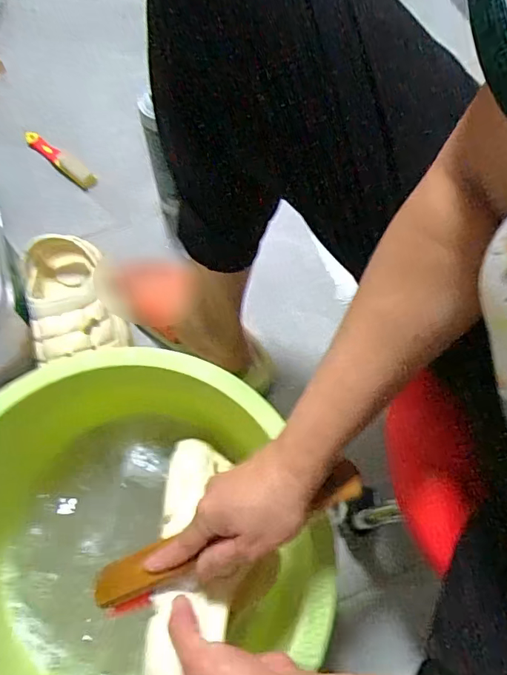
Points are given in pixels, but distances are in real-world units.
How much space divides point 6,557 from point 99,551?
100mm

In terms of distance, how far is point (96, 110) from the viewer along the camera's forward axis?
35.09 inches

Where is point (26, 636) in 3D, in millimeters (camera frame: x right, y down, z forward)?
(-239, 316, 506)

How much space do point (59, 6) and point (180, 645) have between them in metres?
1.14

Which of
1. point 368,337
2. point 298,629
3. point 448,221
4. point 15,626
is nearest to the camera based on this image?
point 448,221

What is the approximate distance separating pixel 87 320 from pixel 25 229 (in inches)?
12.19

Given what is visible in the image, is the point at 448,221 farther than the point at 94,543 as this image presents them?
No

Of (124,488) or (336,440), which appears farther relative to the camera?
(124,488)

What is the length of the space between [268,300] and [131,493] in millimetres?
317

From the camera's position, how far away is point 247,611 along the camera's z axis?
0.46m

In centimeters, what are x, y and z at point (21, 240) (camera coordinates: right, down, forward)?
(-39.0, -16.4, 80.6)

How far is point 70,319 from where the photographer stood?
1.937ft

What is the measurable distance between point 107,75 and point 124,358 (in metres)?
0.66

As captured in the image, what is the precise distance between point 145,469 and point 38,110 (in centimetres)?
70.0

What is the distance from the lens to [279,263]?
0.66 meters

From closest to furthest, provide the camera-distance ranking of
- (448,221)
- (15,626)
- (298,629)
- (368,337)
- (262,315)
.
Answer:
(448,221) < (368,337) < (298,629) < (15,626) < (262,315)

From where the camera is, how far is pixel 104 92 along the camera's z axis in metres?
0.89

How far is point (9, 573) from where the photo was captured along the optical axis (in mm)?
524

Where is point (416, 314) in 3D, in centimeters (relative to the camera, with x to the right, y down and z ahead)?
(10.0, -1.4, 29.5)

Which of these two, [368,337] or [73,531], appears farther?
[73,531]

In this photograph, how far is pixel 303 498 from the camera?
0.33m

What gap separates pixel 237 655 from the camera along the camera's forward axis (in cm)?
33.4

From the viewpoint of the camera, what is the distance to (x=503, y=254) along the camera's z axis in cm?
21.9
